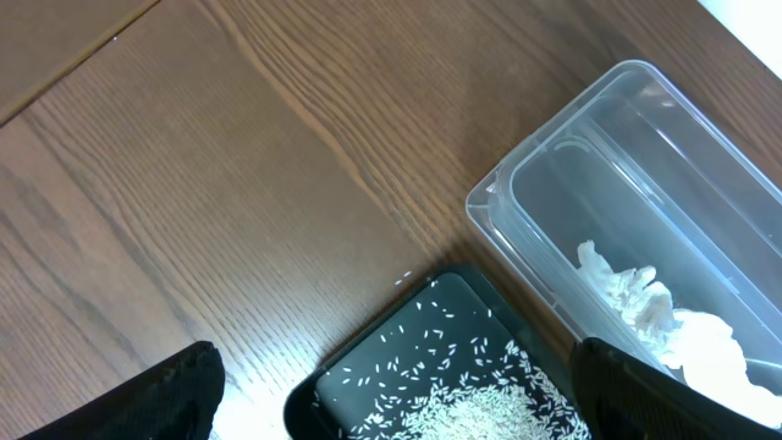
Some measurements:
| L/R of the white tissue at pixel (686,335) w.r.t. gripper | right |
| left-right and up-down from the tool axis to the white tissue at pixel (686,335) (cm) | 22.2 right, 13.6 down |
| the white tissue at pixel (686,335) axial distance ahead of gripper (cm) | 15.9 |
